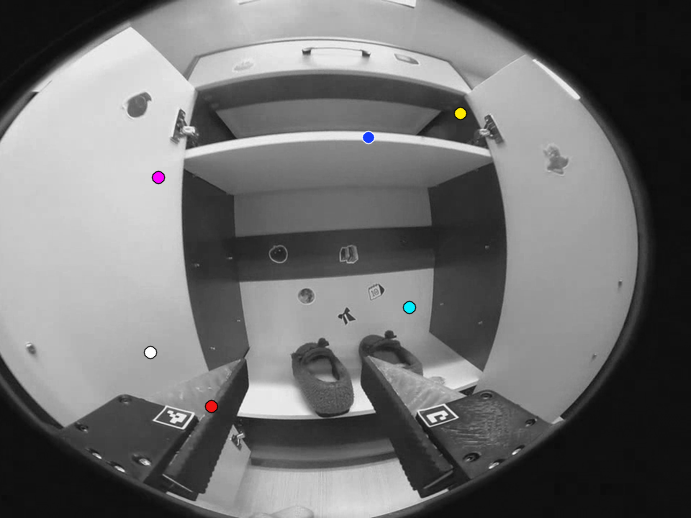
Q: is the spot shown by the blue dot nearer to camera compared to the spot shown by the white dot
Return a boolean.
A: False
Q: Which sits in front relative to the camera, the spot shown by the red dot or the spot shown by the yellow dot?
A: The nearer one is the spot shown by the red dot.
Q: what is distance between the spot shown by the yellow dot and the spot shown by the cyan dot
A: Looks like 21.8 inches.
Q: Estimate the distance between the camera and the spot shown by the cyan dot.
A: The spot shown by the cyan dot sits about 24.0 inches away.
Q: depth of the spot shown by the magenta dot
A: Looks like 7.1 inches.
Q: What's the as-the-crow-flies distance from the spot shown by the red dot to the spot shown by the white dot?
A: Just about 5.9 inches.
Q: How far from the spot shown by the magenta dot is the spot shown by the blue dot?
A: Approximately 10.6 inches.
